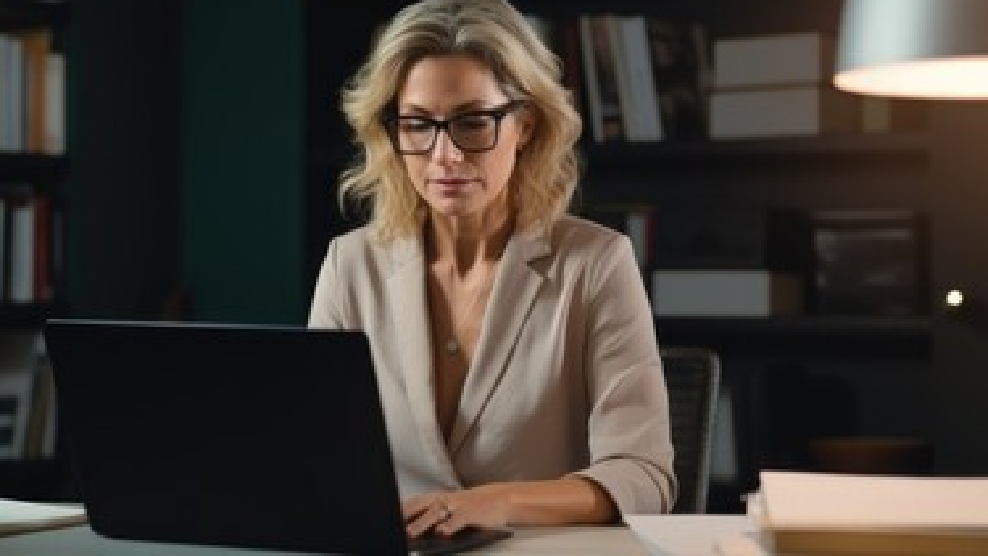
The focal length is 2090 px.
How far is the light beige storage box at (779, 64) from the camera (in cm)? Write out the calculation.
Edge pixels: (712, 65), (832, 55)
True size ≈ 23.0 cm
Size in the image = √((832 - 712)² + (65 - 55)²) = 120 px
Distance = focal length · true size / size in the image = 2090 · 23.0 / 120 = 400.6 cm
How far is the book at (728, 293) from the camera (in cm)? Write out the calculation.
Edge pixels: (651, 293), (804, 293)
True size ≈ 29.7 cm
Size in the image = 804 - 651 = 153 px
Distance = focal length · true size / size in the image = 2090 · 29.7 / 153 = 405.7 cm
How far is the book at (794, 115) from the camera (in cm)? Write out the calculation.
Edge pixels: (709, 114), (860, 108)
True size ≈ 29.1 cm
Size in the image = √((860 - 709)² + (114 - 108)²) = 151 px
Distance = focal length · true size / size in the image = 2090 · 29.1 / 151 = 402.8 cm
